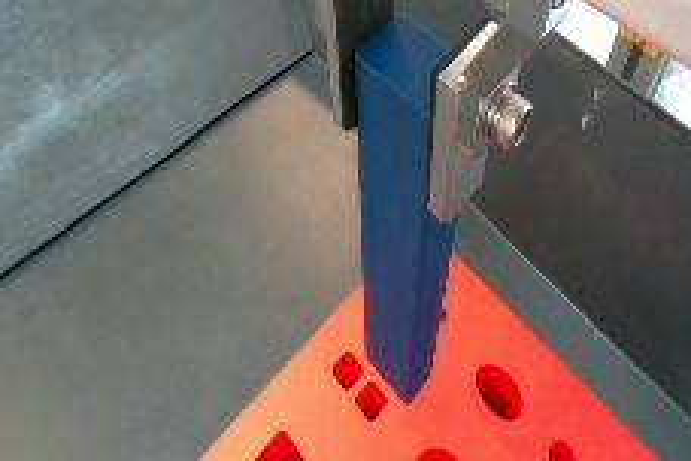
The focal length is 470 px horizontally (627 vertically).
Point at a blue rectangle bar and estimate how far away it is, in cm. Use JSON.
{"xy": [404, 253], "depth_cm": 17.1}
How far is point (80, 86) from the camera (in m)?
0.460
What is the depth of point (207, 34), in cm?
52.0
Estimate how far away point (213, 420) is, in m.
0.379
